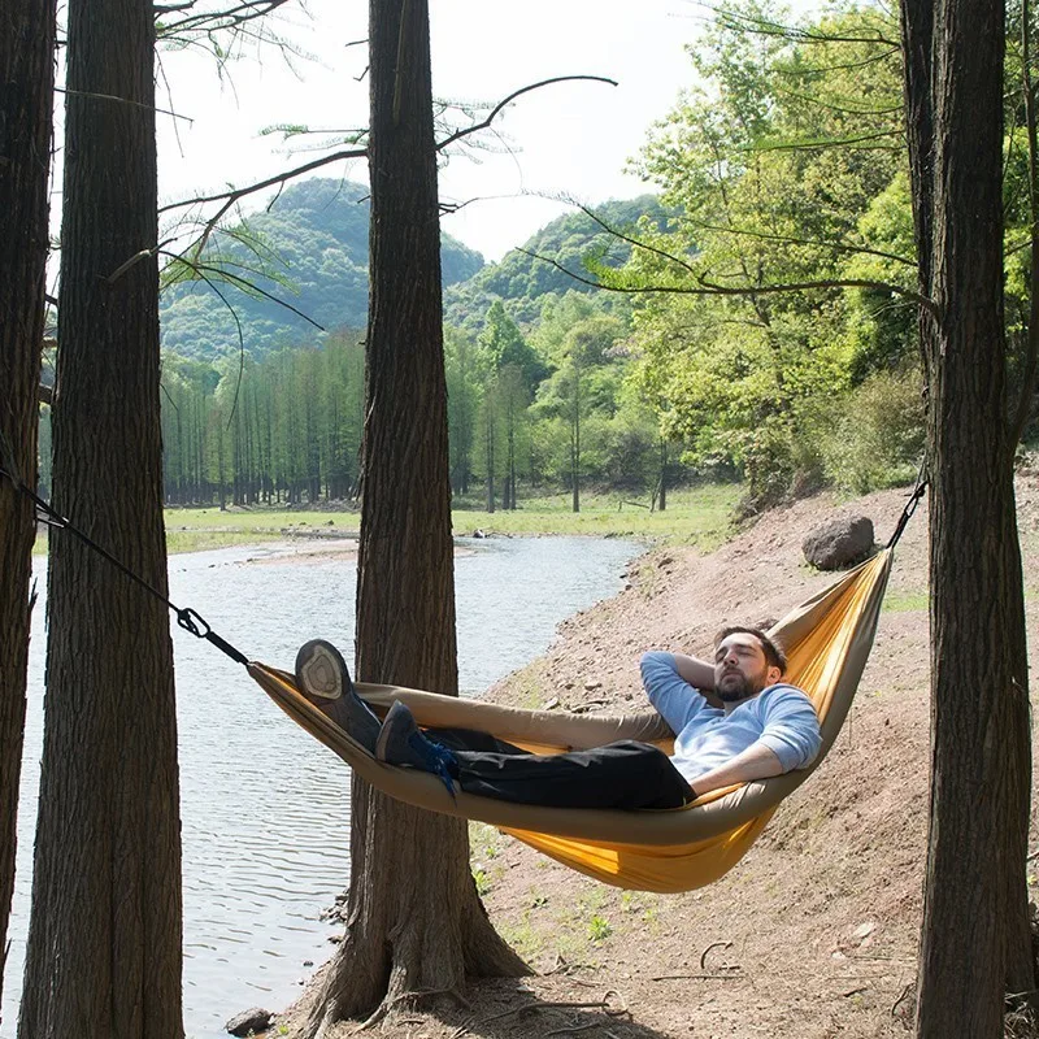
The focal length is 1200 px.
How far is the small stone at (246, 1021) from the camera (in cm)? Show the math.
Endpoints: (226, 1031), (272, 1014)
True span: about 19.2 cm
Span in pixels = sqrt((272 - 226)^2 + (1031 - 1014)^2) = 49 px
Depth = focal length * true span / span in pixels = 1200 * 19.2 / 49 = 470.2 cm
